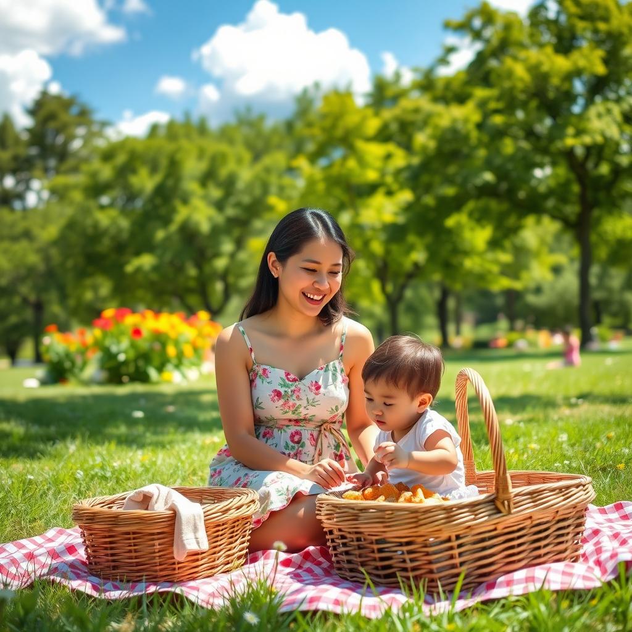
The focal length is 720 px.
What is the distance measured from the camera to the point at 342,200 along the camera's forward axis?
23.9 m

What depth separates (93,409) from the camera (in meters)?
8.48

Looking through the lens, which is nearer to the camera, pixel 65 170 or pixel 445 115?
pixel 445 115

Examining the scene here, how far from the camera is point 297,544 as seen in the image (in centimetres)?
319

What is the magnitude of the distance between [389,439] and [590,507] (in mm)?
1090

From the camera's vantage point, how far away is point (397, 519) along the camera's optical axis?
251 centimetres

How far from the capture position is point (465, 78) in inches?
842

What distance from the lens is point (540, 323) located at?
43.4m

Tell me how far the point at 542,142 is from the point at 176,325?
11.6m

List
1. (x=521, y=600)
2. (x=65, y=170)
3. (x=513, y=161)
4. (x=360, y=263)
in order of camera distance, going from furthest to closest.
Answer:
(x=65, y=170)
(x=360, y=263)
(x=513, y=161)
(x=521, y=600)

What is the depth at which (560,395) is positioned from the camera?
26.9 ft

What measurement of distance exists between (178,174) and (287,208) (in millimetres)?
7530

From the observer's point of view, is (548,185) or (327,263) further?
(548,185)

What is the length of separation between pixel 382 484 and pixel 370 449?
60 centimetres

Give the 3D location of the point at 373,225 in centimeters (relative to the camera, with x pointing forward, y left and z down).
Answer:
(2320, -186, -292)

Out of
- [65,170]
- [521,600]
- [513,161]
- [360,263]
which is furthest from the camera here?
[65,170]

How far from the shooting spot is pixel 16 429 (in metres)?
6.33

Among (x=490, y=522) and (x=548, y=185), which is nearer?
(x=490, y=522)

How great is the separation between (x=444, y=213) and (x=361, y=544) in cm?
1823

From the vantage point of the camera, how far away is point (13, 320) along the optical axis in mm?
38875

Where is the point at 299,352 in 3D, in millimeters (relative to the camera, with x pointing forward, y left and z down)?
(3703, 84, 186)

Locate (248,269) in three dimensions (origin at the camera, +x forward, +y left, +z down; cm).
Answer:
(2961, 278, -192)

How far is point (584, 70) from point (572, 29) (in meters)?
1.86
